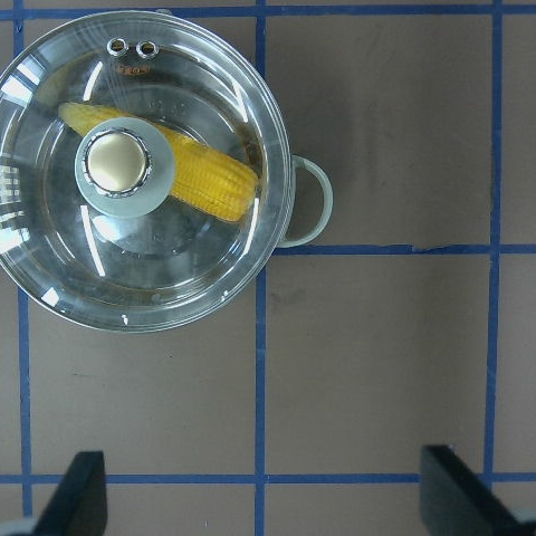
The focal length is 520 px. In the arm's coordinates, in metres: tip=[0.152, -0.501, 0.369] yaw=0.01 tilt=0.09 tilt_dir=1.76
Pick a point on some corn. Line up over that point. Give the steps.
Corn: pixel (213, 183)
Spot straight below the gripper: (239, 323)
Error right in the image ~ -0.021 m
Error up in the image ~ 0.127 m
Image right, in the arm's axes = (cos(yaw), sin(yaw)) = (cos(0.01), sin(0.01)) = (1.000, 0.010)
Image up, in the arm's axes = (-sin(yaw), cos(yaw)) = (-0.010, 1.000)
Move = error right * image right + error up * image up = -0.021 * (1.000, 0.010) + 0.127 * (-0.010, 1.000) = (-0.022, 0.127) m
Goal = tip + move = (0.152, -0.501) + (-0.022, 0.127) = (0.130, -0.374) m
Length of the move = sqrt((-0.022)**2 + 0.127**2) = 0.129 m
Lined up already (within 0.02 m)? 0.129 >= 0.02, so no
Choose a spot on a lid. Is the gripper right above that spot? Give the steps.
Lid: pixel (132, 173)
Spot straight below the gripper: (239, 323)
Error right in the image ~ -0.070 m
Error up in the image ~ 0.120 m
Image right, in the arm's axes = (cos(yaw), sin(yaw)) = (cos(0.01), sin(0.01)) = (1.000, 0.010)
Image up, in the arm's axes = (-sin(yaw), cos(yaw)) = (-0.010, 1.000)
Move = error right * image right + error up * image up = -0.070 * (1.000, 0.010) + 0.120 * (-0.010, 1.000) = (-0.071, 0.119) m
Goal = tip + move = (0.152, -0.501) + (-0.071, 0.119) = (0.081, -0.382) m
Length of the move = sqrt((-0.071)**2 + 0.119**2) = 0.139 m
Lined up (within 0.02 m)? 0.139 >= 0.02, so no
